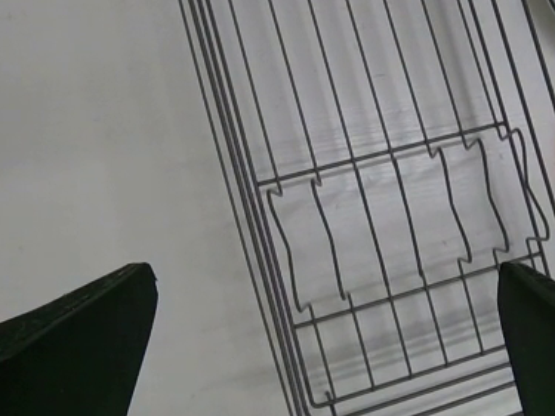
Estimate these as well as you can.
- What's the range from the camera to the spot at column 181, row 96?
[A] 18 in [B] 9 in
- [A]
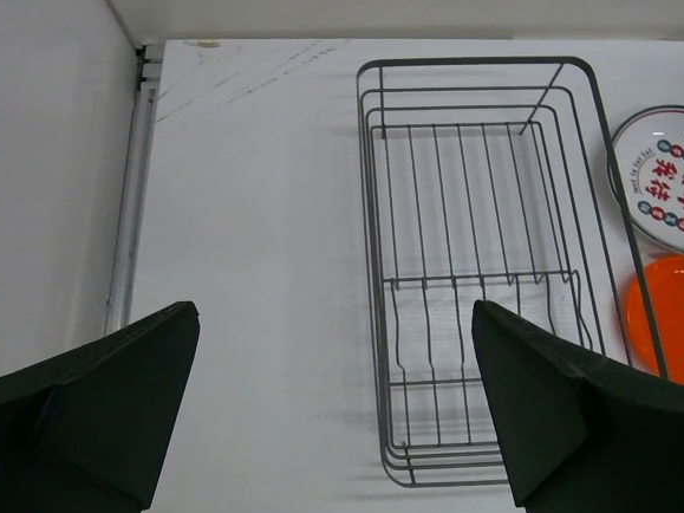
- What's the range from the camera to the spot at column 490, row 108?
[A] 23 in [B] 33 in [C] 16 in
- [A]
